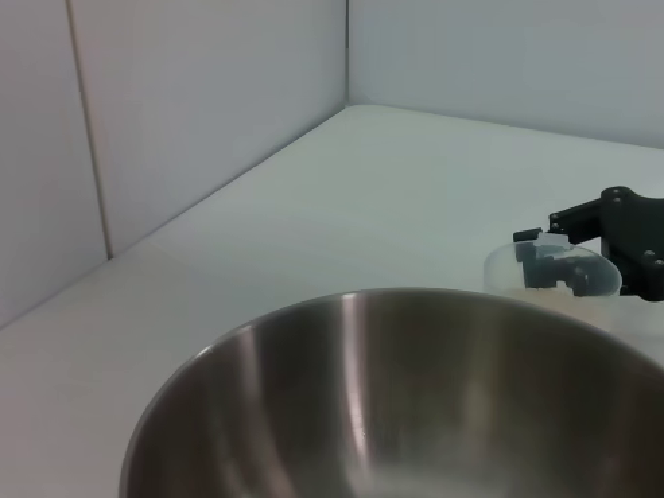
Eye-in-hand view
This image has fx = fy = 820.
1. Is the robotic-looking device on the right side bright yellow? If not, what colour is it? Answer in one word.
Black
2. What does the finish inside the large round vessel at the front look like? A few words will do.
Smooth with soft, shiny streaks
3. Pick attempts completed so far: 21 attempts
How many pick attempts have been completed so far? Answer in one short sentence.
So far, 21 attempts have been completed.
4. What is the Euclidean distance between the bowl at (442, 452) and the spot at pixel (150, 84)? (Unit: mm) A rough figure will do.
346
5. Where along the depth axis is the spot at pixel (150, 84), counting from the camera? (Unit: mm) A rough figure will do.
596
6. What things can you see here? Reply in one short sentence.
A big metal bowl, a small clear container and a black mechanical device are on a white surface with pale panels behind.
